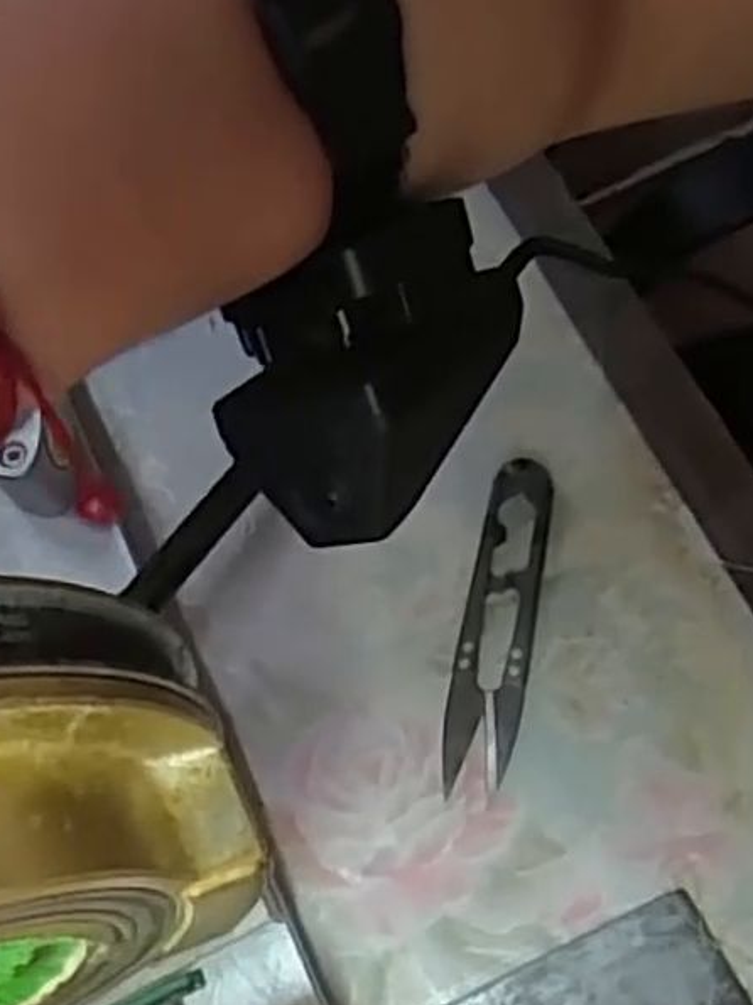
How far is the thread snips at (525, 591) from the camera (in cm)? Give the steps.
Edges: (510, 460), (451, 793)
True size ≈ 10.0 cm
Size in the image = √((510 − 451)² + (793 − 460)²) = 338 px
Focal length ≈ 1130 px
Depth = focal length × true size / size in the image = 1130 × 10.0 / 338 = 33.4 cm
